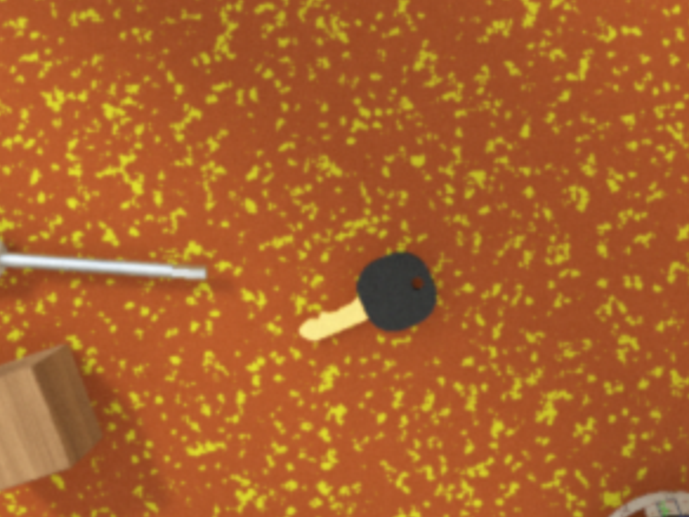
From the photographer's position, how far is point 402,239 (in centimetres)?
39.7

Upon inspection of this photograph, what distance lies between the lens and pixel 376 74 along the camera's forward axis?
390 millimetres

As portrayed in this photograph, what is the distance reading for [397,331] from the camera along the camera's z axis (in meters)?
0.40

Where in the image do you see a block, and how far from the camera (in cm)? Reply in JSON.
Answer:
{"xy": [17, 421], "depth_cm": 38.6}

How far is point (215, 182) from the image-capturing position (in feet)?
1.31

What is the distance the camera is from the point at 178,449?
41.5 centimetres

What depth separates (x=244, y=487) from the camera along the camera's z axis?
0.41 meters

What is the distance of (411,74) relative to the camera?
38.9 cm

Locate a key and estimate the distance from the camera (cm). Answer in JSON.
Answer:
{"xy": [383, 298], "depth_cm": 39.7}

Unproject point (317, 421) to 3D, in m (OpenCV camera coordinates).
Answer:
(-0.008, 0.051, 0.409)

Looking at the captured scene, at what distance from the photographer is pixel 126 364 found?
1.355 ft
